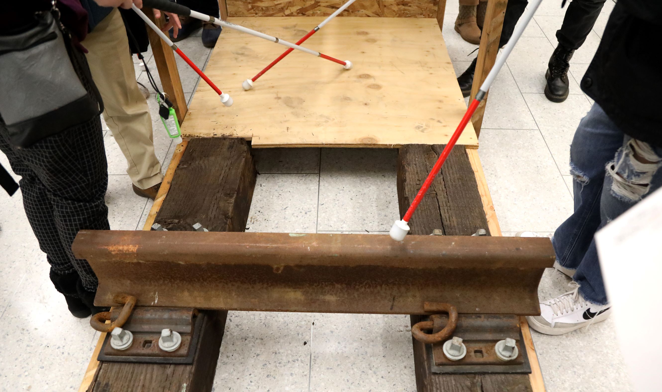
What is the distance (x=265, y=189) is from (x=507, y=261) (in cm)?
113

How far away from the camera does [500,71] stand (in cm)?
264

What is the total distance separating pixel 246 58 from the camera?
2305mm

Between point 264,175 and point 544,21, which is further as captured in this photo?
point 544,21

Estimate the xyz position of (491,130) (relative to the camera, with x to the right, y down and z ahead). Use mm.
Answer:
(802, -327, 2273)

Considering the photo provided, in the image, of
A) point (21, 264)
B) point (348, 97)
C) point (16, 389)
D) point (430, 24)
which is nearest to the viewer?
point (16, 389)

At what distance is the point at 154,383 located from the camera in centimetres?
114

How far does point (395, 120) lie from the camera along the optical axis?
6.32ft

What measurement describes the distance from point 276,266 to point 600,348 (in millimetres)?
1070

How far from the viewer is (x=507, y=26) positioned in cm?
228

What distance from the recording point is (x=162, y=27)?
5.95 ft

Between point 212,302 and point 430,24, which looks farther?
point 430,24

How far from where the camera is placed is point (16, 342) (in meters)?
1.49

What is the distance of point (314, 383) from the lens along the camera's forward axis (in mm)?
1360

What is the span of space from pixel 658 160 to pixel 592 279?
1.71 ft

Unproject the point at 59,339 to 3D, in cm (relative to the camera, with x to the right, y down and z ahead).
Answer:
(-89, 47, 149)

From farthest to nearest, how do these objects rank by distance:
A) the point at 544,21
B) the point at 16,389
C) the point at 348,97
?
1. the point at 544,21
2. the point at 348,97
3. the point at 16,389

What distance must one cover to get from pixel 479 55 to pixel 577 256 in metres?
0.88

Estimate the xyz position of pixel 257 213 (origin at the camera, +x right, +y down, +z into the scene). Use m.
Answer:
(-0.30, 0.07, 1.87)

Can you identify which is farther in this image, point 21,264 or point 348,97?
point 348,97

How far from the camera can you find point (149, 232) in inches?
46.7

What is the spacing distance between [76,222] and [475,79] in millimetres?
1587

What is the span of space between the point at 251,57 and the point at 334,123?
0.69 m
